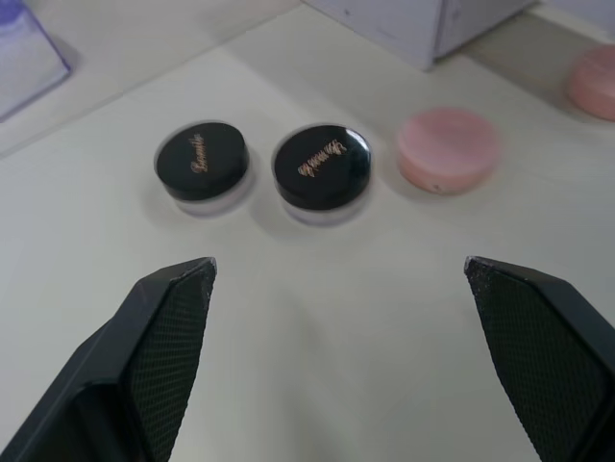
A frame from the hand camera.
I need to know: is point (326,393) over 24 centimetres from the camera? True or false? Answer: False.
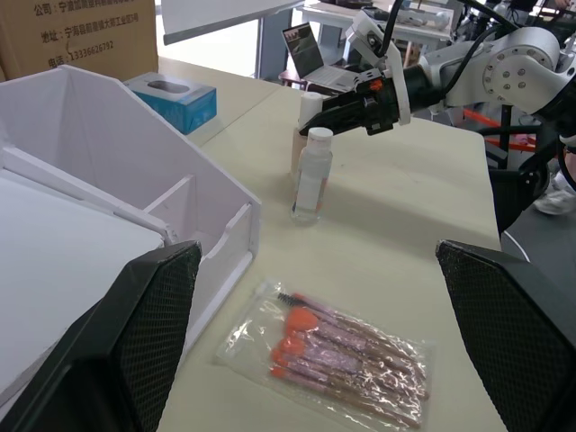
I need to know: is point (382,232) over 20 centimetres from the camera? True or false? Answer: True.
